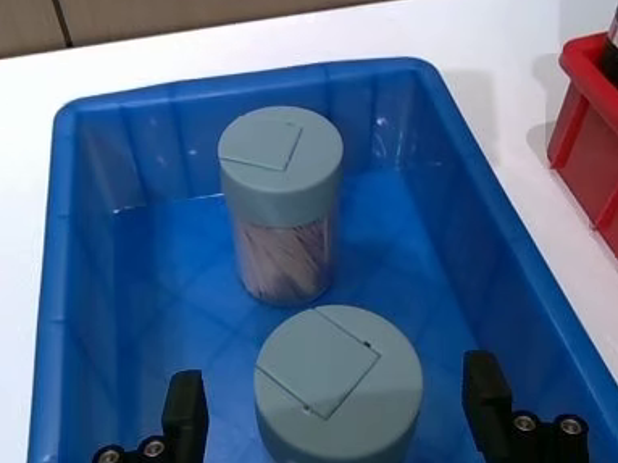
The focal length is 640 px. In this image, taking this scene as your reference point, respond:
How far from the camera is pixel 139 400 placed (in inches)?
10.28

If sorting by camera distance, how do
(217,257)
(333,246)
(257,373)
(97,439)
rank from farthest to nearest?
(217,257), (333,246), (97,439), (257,373)

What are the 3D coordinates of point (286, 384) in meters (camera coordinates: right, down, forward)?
(-0.006, 0.042, 0.180)

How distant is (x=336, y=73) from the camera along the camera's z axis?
0.292 metres

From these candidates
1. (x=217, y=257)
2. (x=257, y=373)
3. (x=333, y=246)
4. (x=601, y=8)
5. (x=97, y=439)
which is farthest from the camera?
(x=601, y=8)

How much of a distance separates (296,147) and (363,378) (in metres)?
0.095

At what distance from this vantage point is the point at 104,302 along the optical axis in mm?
262

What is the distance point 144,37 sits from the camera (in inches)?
16.87

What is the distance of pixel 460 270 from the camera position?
28.2 cm

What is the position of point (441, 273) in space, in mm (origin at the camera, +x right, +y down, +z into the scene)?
(62, 19, 302)

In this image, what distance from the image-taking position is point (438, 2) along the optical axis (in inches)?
18.39

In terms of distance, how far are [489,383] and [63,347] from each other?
0.416 ft

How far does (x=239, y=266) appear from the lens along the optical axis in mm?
279

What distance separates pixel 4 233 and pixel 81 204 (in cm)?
9.5

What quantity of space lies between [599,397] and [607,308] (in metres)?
0.119

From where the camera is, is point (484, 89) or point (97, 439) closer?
point (97, 439)

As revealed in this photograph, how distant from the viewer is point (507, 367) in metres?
0.250

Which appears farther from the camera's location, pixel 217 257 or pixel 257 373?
pixel 217 257

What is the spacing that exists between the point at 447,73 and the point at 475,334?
0.200m

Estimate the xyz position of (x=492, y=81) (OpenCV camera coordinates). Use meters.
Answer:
(0.120, -0.098, 0.407)

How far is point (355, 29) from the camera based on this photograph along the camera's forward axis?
441 millimetres

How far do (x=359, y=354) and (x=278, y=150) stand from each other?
8.7cm

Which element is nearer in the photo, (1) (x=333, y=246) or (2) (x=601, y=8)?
(1) (x=333, y=246)
